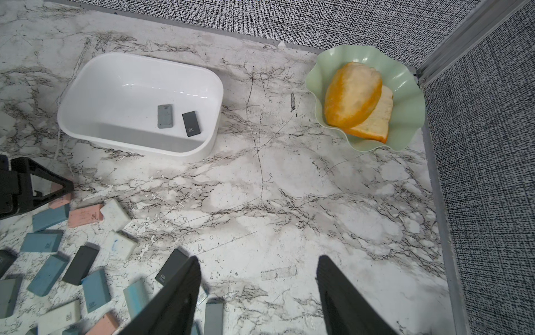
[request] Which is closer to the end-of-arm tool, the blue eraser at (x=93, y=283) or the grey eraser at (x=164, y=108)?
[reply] the blue eraser
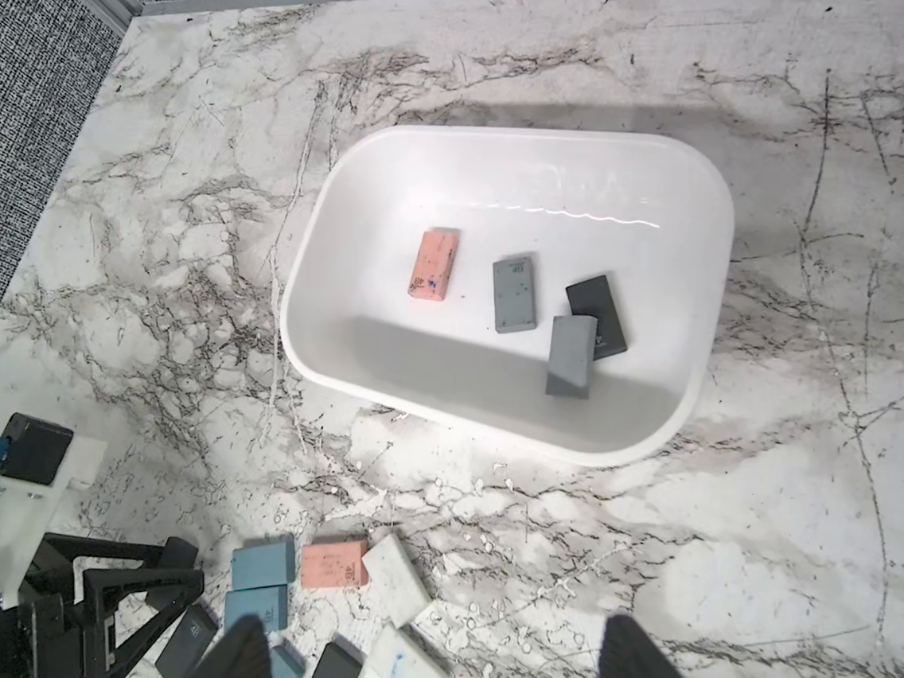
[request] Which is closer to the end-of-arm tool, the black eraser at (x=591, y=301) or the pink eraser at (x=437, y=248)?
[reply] the black eraser
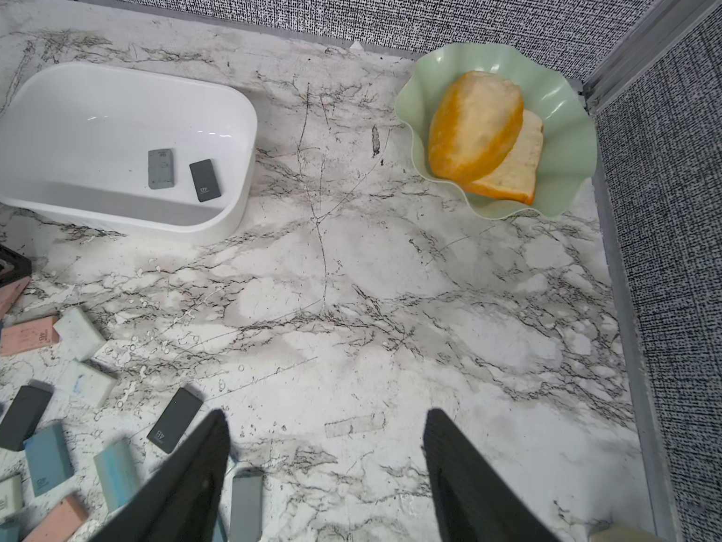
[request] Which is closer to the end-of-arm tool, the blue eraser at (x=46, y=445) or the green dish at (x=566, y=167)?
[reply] the blue eraser
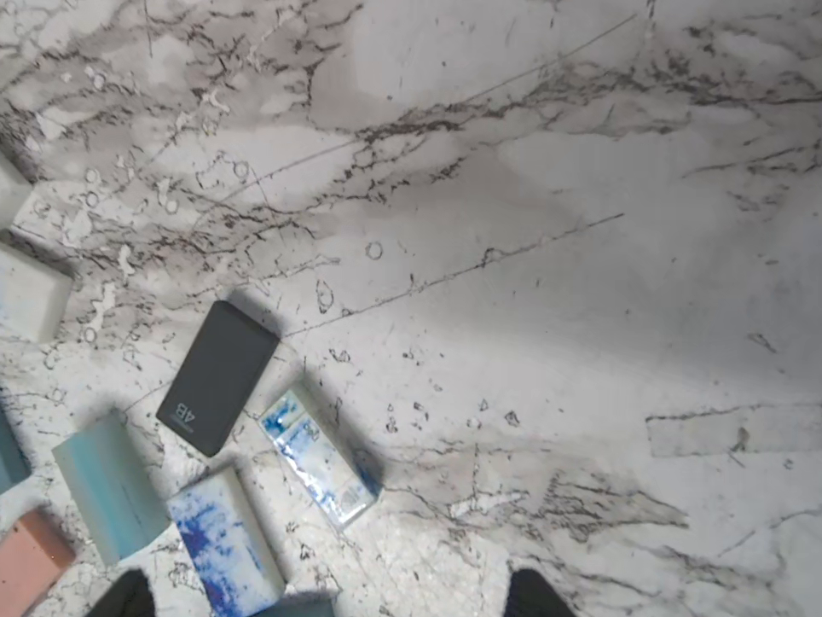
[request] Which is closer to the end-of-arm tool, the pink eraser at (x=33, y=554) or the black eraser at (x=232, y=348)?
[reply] the black eraser
